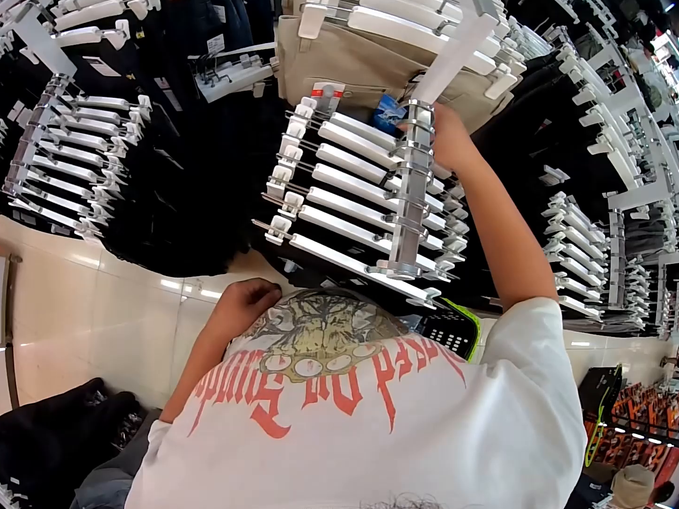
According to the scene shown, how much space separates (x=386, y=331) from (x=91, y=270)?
5.985ft

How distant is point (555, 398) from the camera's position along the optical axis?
0.568 feet

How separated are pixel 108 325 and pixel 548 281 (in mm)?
1926

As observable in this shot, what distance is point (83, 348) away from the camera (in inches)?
50.93

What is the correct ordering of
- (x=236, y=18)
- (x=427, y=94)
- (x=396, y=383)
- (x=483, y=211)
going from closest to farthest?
(x=396, y=383), (x=427, y=94), (x=483, y=211), (x=236, y=18)

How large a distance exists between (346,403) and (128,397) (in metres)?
1.751

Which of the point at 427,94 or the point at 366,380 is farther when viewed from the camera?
the point at 427,94

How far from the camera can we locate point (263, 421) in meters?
0.185

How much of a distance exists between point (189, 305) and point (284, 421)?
4.565 feet

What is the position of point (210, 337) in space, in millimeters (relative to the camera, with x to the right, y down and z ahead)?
(-190, 124, 380)

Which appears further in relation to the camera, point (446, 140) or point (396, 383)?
point (446, 140)

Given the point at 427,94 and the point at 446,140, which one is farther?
the point at 446,140

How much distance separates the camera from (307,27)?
9.63 inches

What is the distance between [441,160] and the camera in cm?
37.9

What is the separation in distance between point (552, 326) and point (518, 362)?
0.336ft

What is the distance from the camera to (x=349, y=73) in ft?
1.107

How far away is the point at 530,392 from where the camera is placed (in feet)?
0.603

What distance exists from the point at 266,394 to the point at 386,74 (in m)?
0.405

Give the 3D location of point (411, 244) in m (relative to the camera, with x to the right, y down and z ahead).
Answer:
(0.068, -0.009, 0.262)

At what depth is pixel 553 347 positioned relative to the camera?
0.240 metres

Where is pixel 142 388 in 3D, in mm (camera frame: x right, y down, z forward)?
(-1114, 786, 1224)

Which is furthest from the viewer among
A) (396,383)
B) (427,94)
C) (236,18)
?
(236,18)

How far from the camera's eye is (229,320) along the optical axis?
39.2 centimetres
